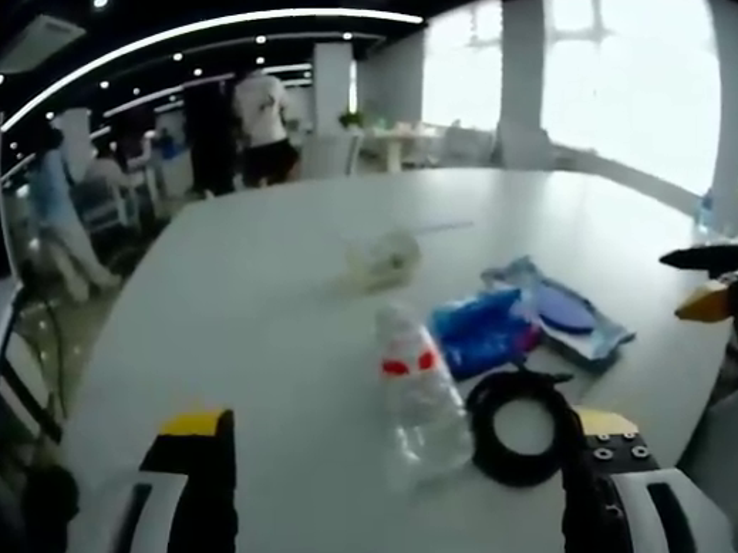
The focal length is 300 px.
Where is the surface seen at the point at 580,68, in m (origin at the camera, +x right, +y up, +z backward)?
(1.743, 1.817, -1.633)

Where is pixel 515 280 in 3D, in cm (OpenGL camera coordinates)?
(20.7, -0.5, -39.3)

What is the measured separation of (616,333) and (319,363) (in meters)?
0.35

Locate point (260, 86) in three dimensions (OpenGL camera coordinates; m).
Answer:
(-0.969, 1.639, -2.118)

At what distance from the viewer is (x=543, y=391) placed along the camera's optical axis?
229 millimetres

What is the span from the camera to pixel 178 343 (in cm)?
31.7

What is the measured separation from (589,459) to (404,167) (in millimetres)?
3225

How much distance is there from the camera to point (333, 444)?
21.2 centimetres

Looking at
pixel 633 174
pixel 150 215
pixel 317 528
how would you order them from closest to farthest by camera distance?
pixel 317 528
pixel 633 174
pixel 150 215

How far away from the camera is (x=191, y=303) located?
1.282 feet

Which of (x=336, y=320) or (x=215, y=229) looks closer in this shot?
(x=336, y=320)

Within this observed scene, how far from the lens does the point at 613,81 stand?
139.6cm

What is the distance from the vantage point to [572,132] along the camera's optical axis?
6.526 ft

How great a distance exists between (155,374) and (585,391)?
1.514 feet

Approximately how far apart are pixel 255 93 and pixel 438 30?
2.98 meters

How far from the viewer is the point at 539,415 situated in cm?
21.5

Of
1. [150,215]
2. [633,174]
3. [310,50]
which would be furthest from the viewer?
[310,50]

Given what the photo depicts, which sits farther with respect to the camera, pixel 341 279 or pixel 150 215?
pixel 150 215

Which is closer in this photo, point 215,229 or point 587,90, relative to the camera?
point 215,229

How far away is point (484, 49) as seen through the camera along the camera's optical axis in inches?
103.69

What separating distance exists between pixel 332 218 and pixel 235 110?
88.77 inches

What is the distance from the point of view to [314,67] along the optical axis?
180.82 inches

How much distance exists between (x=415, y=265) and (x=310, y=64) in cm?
610.4
